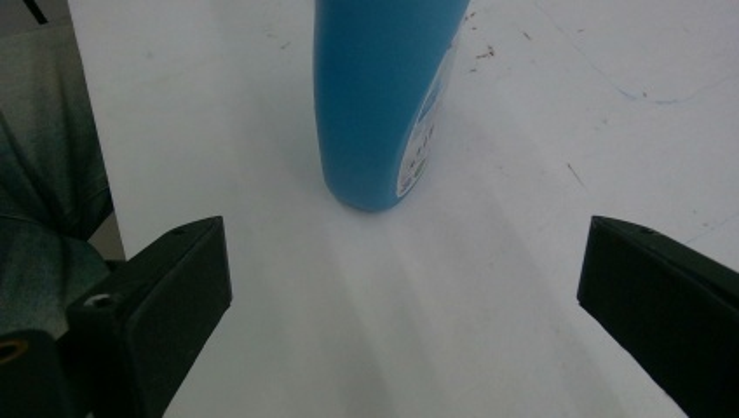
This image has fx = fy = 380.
The distance from the camera to pixel (670, 28) is 0.26 m.
The range from the camera to pixel (58, 303) is 0.29 m.
Pixel (682, 115) sits 0.23 m from the camera.
The camera sees pixel (150, 33) at a depth of 0.25 m.
With pixel (605, 178) set to zero depth, pixel (720, 68) sits at 0.03 m.
Pixel (248, 46) lies at roughly 0.25 m from the camera.
